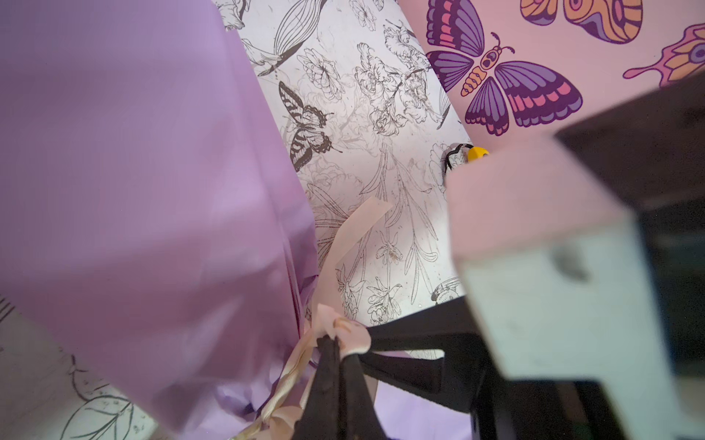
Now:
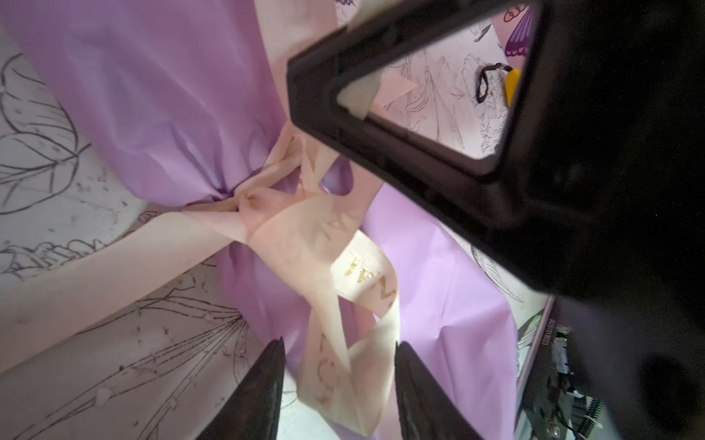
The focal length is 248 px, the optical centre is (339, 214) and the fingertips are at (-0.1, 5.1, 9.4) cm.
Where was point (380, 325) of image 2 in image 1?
out of view
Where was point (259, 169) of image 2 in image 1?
[276, 381]
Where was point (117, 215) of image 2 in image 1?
out of view
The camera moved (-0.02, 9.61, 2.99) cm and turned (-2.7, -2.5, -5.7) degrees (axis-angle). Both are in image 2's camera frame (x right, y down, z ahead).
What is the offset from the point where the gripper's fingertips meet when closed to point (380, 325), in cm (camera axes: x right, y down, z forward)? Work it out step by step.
Same point in image 1: out of view, so can't triangulate
Depth by eye ≈ 9.8 cm
Right of the camera ≈ 1.7 cm
Down from the camera ≈ 4.1 cm
Offset = (right, down, depth) − fingertips = (1.7, 4.1, 9.8) − (-0.1, 5.1, 9.4) = (1.8, -1.0, 0.4) cm
Between the fingers? maybe
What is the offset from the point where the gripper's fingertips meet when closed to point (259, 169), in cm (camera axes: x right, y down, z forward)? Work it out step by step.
Same point in image 1: (276, 381)
Lens distortion: small
Corrected for the turn = (276, 381) rotated by (2.7, 2.5, 5.7) degrees = (274, 357)
Parallax in y = 357 − 169 = 188 px
Pixels from centre = 357 − 214 = 143 px
Depth = (focal length × move down − pixels from centre × move ahead) / parallax = (248 × 9.61 − 143 × 2.99) / 188 = (2383.28 − 427.57) / 188 = 1955.71 / 188 = 10.4 cm
Right of the camera = (x − centre x) × depth / focal length = (259 − 339) × 10.4 / 248 = -3.4 cm
Down from the camera = (y − centre y) × depth / focal length = (169 − 214) × 10.4 / 248 = -1.9 cm
Offset = (right, down, depth) − fingertips = (-3.4, -1.9, 10.4) − (-0.1, 5.1, 9.4) = (-3.3, -7.0, 1.0) cm
Between the fingers? no
